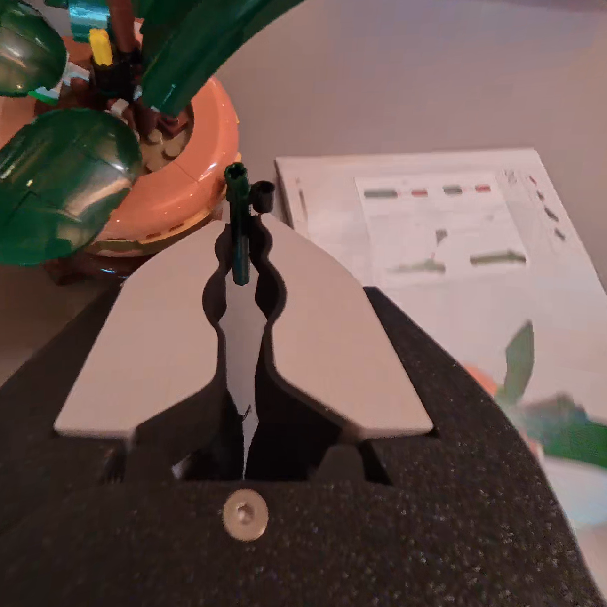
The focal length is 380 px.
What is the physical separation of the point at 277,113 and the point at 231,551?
0.709 feet

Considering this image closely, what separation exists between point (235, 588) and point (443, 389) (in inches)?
1.89

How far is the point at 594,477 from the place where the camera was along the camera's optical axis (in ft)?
0.637

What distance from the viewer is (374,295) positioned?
3.78 inches

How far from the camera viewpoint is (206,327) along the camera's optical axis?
8.1 cm

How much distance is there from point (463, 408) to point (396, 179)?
0.580 feet

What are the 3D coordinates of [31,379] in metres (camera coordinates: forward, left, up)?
(0.067, 0.051, -0.014)

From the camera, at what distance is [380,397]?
7.4cm

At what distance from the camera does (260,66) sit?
0.217 metres

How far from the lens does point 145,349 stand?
0.247ft

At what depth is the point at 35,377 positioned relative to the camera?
2.64 inches

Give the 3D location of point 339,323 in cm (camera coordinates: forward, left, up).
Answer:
(8.7, -0.7, -0.4)

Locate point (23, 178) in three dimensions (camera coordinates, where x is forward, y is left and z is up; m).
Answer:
(0.074, 0.063, 0.028)

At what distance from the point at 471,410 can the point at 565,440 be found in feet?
0.497

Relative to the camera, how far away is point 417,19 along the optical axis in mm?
268

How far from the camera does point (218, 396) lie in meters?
0.072
